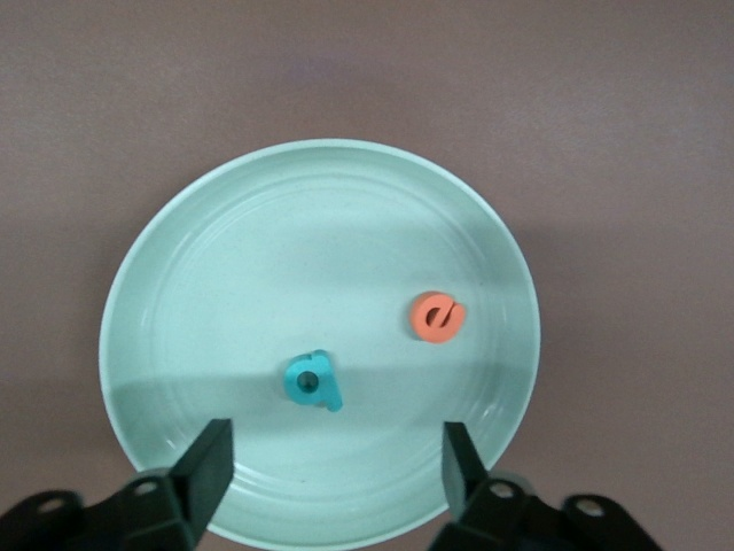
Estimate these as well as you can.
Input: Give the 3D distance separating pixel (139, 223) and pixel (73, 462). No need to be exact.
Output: Around 12 cm, point to point.
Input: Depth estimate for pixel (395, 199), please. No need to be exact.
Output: It's about 21 cm away.
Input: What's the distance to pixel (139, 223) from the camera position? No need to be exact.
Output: It's 20 cm away.
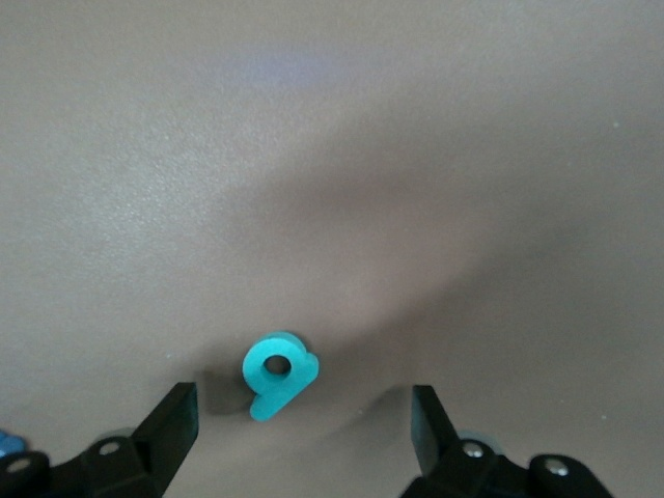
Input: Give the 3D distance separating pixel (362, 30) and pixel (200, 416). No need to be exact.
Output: Around 16 cm, point to point.
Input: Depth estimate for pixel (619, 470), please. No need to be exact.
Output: It's about 16 cm away.
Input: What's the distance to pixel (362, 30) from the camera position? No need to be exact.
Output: It's 14 cm away.
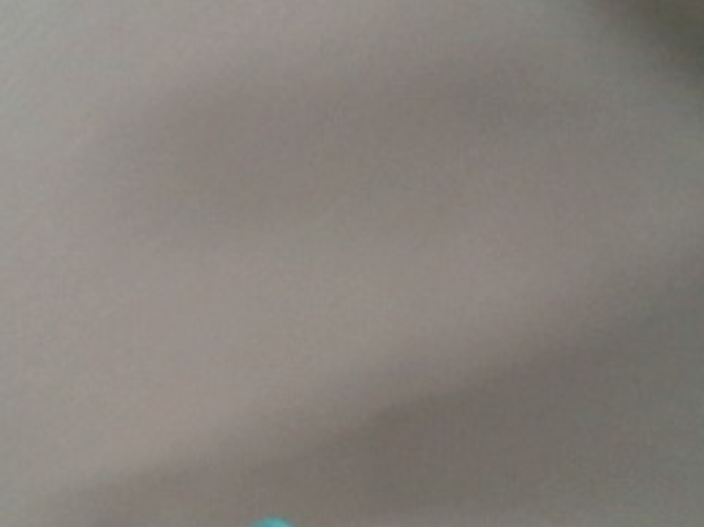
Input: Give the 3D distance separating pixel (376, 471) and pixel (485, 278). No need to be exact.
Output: Around 5 cm, point to point.
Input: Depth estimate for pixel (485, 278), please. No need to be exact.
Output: It's about 21 cm away.
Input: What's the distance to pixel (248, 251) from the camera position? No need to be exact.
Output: It's 21 cm away.
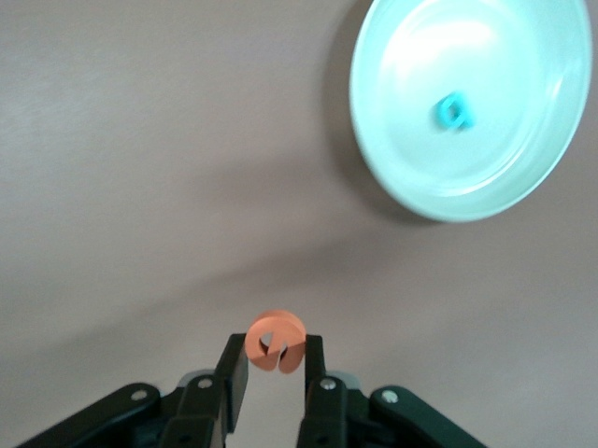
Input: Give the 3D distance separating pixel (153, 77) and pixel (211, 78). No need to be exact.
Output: Around 4 cm, point to point.
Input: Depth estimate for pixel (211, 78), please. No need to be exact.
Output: It's about 24 cm away.
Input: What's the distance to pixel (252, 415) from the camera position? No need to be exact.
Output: It's 31 cm away.
